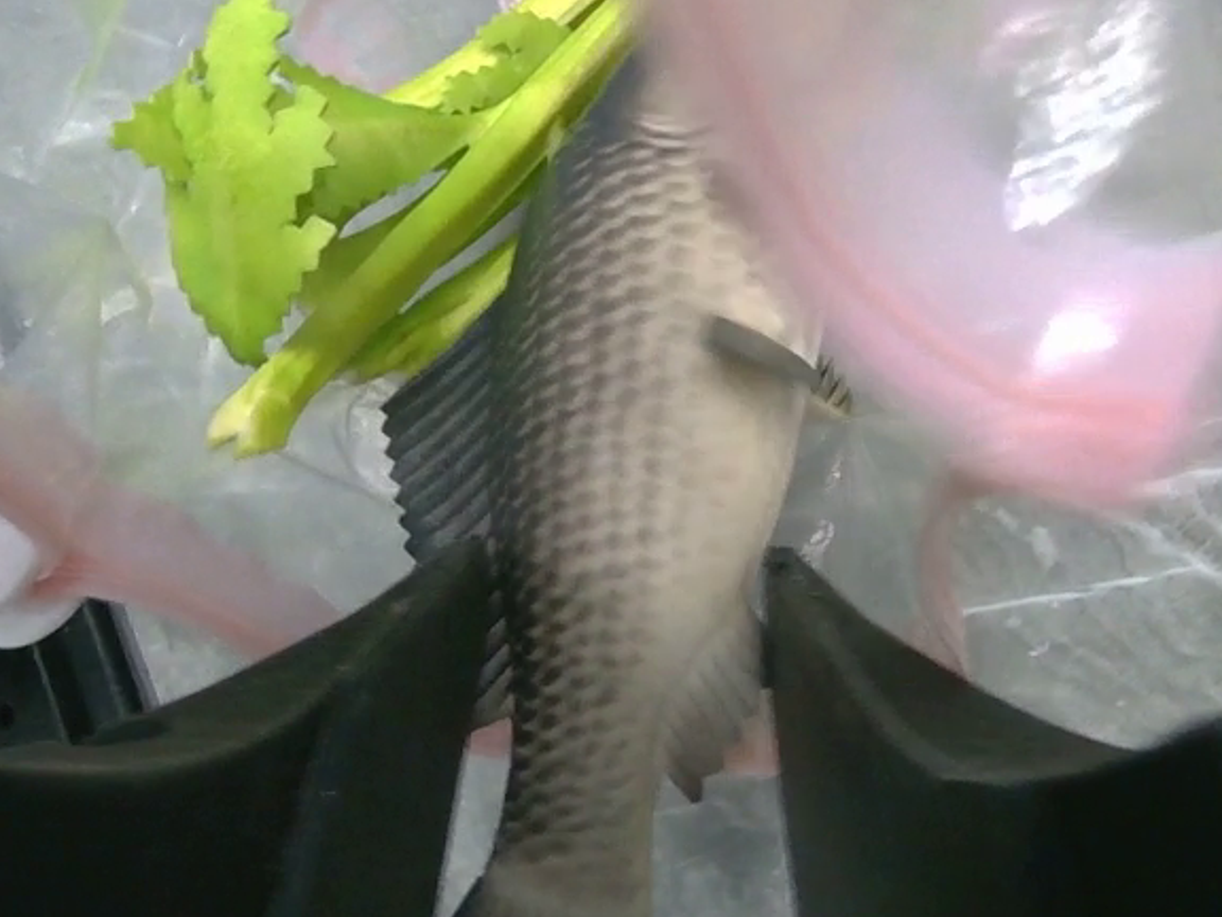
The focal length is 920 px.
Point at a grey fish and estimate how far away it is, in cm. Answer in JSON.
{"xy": [592, 431], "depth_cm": 13.1}
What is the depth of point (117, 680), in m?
0.243
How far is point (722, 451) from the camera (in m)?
0.132
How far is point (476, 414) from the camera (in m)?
0.141
